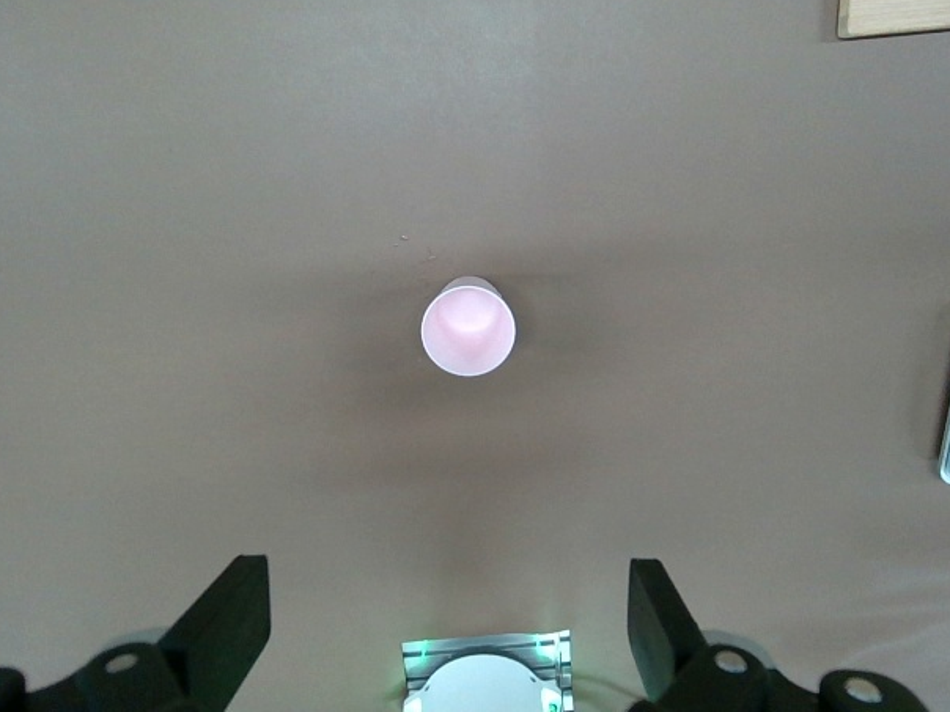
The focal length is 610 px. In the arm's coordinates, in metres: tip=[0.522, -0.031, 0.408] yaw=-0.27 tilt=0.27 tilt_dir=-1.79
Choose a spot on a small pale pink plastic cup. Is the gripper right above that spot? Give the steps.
Small pale pink plastic cup: pixel (466, 330)
Going straight down, the gripper lands at: (471, 249)
Error right in the picture ≈ -0.005 m
Error up in the picture ≈ -0.064 m
Picture right, in the arm's axes = (cos(yaw), sin(yaw)) = (cos(-0.27), sin(-0.27)) = (0.964, -0.267)
Picture up, in the arm's axes = (-sin(yaw), cos(yaw)) = (0.267, 0.964)
Move = error right × picture right + error up × picture up = -0.005 × (0.964, -0.267) + (-0.064) × (0.267, 0.964) = (-0.022, -0.060) m
Goal = tip + move = (0.522, -0.031) + (-0.022, -0.060) = (0.500, -0.091) m
Distance to move = √((-0.022)² + (-0.060)²) = 0.064 m
Lined up (within 0.02 m)? 0.064 ≥ 0.02, so no
